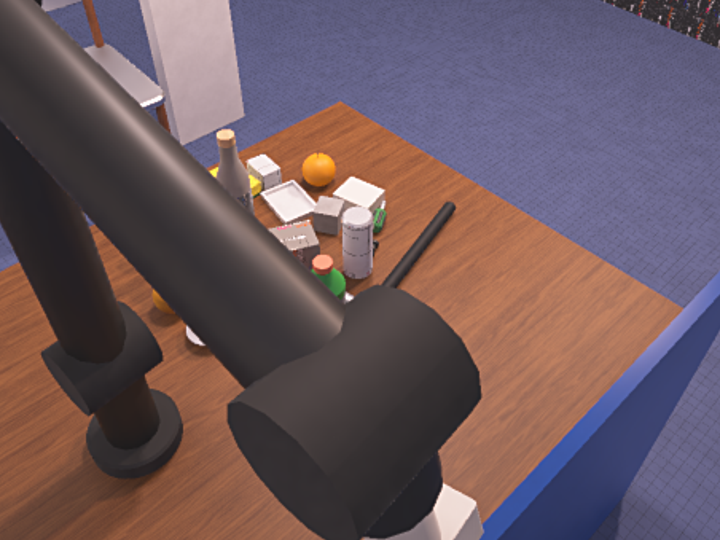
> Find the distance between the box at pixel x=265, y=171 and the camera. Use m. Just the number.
1.4
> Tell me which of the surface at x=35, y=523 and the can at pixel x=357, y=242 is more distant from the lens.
can at pixel x=357, y=242
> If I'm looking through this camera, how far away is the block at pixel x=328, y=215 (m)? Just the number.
1.3
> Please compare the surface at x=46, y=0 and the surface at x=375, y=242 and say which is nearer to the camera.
surface at x=375, y=242
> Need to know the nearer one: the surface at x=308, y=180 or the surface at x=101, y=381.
surface at x=101, y=381
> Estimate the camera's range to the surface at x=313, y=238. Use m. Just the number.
1.2
